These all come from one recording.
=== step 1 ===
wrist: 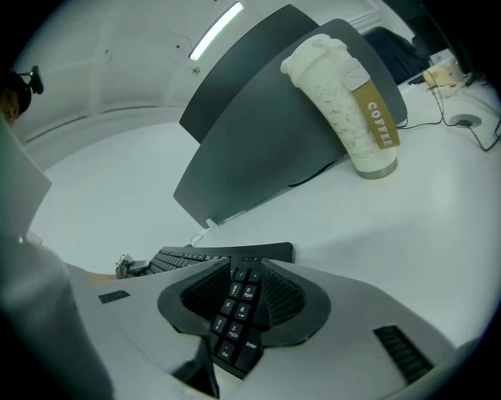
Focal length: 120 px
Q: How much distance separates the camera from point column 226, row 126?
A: 0.252m
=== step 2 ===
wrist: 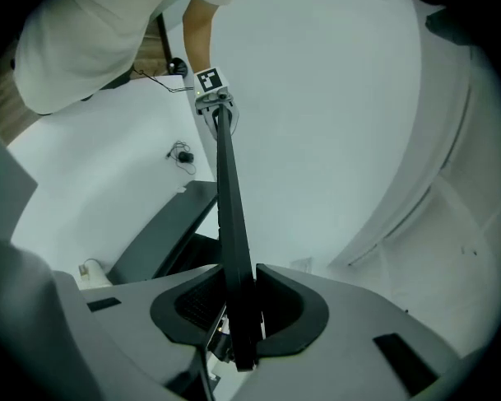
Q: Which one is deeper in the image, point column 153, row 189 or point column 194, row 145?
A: point column 194, row 145
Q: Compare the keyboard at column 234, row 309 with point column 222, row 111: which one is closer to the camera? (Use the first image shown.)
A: the keyboard at column 234, row 309
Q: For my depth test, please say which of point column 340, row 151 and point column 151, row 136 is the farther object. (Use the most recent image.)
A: point column 340, row 151
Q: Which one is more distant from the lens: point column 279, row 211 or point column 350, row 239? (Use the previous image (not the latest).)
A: point column 279, row 211
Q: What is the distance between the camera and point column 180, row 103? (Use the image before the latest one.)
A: 2.349m
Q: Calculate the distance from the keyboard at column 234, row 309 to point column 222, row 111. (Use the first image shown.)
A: 0.501m
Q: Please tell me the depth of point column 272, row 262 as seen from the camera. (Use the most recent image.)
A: 3.078m
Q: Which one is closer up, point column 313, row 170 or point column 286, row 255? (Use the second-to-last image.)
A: point column 286, row 255
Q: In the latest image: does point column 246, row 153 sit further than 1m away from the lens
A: yep
